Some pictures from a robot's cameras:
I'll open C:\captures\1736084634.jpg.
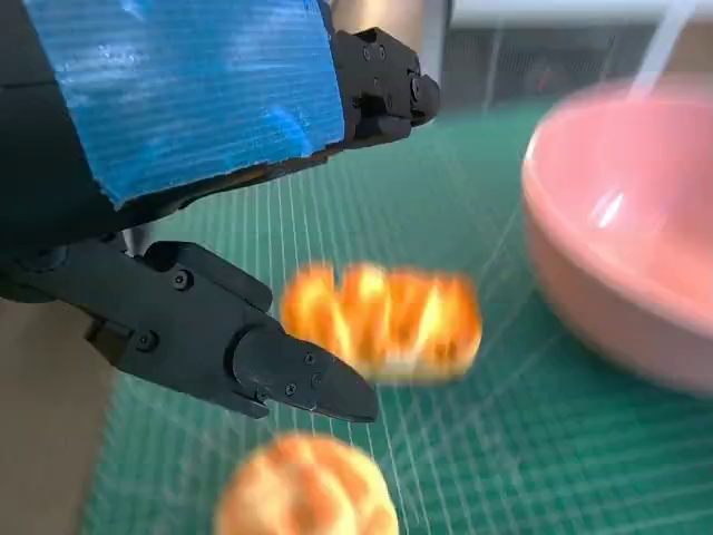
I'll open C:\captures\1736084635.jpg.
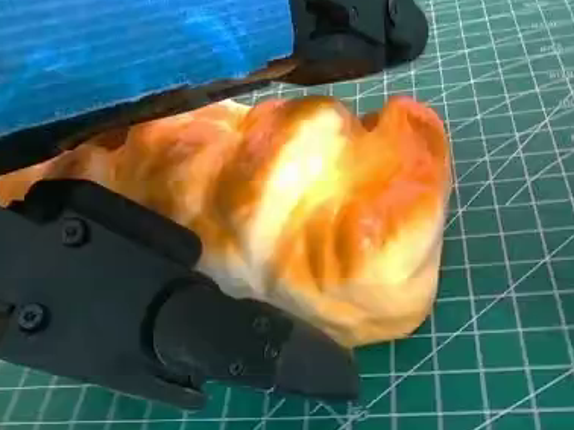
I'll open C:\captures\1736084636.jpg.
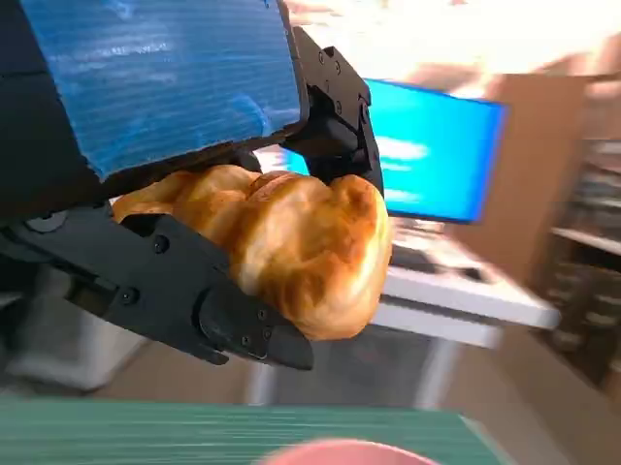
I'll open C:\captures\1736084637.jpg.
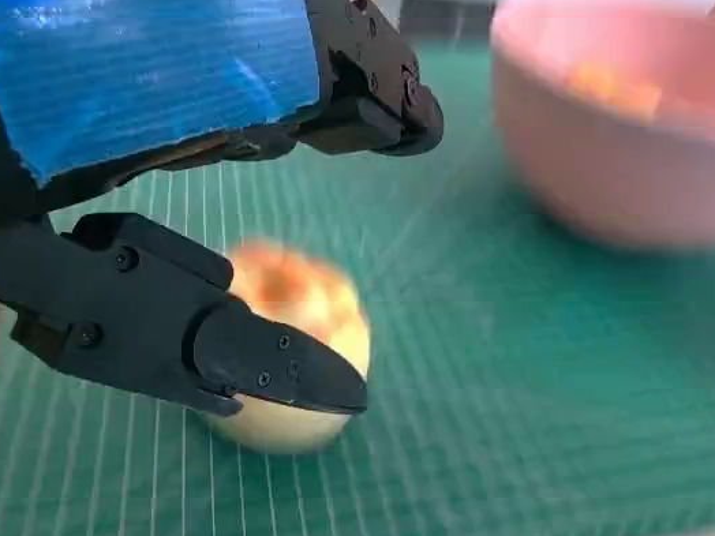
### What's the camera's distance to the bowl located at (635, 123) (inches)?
8.5 inches

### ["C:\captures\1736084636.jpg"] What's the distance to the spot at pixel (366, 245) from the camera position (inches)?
4.7 inches

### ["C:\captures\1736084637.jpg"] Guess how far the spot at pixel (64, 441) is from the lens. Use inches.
7.3 inches

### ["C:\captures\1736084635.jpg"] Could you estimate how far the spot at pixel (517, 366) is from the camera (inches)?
5.2 inches

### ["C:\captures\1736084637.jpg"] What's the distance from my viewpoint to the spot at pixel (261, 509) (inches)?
7.0 inches

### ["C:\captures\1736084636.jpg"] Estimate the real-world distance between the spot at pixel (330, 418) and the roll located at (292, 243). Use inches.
15.5 inches

